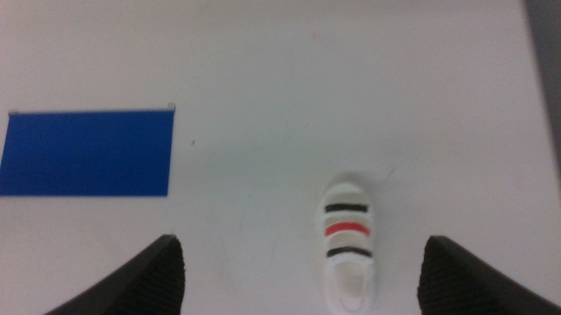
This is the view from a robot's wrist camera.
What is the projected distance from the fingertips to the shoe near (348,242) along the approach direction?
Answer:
0.223 meters
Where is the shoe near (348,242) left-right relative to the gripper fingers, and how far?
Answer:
0.058 meters right
